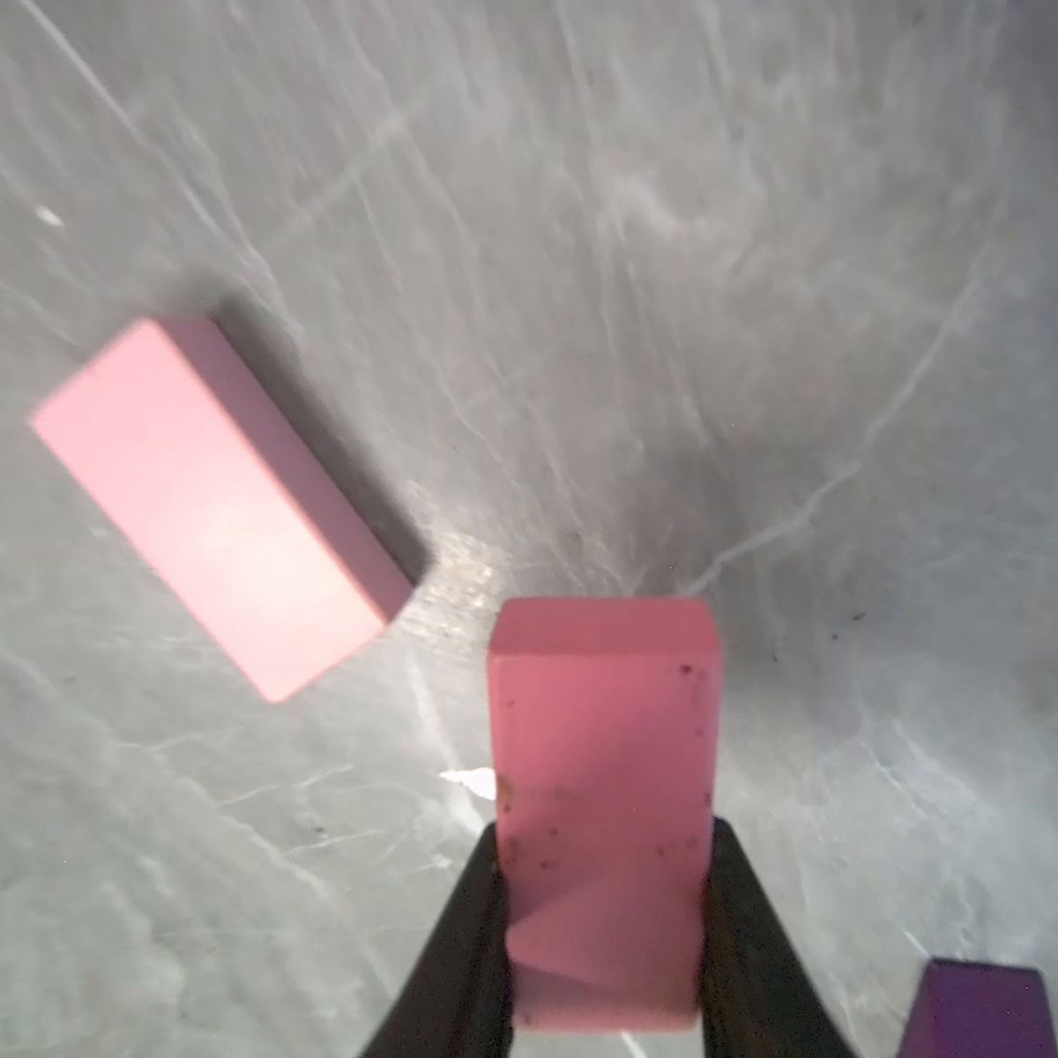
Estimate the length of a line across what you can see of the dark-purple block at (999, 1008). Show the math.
Actual size: about 3.2 cm
Opposite edges: (912, 1008), (1049, 1008)
Size in pixels = 1049 - 912 = 137 px
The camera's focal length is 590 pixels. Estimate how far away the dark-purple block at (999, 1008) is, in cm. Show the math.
Depth = focal length * actual size / size in pixels = 590 * 3.2 / 137 = 13.8 cm
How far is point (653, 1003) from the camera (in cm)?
8.6
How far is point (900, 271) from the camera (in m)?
0.10
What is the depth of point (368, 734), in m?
0.13
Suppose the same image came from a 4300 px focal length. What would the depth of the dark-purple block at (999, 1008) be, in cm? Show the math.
Depth = focal length * actual size / size in pixels = 4300 * 3.2 / 137 = 100.4 cm
